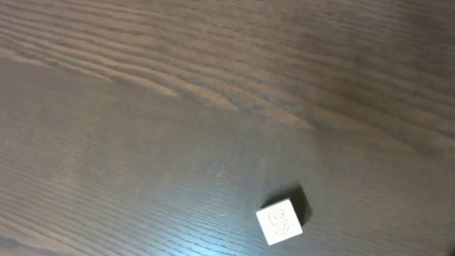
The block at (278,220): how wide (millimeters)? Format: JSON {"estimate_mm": 31}
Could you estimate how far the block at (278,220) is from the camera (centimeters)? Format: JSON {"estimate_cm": 27.0}
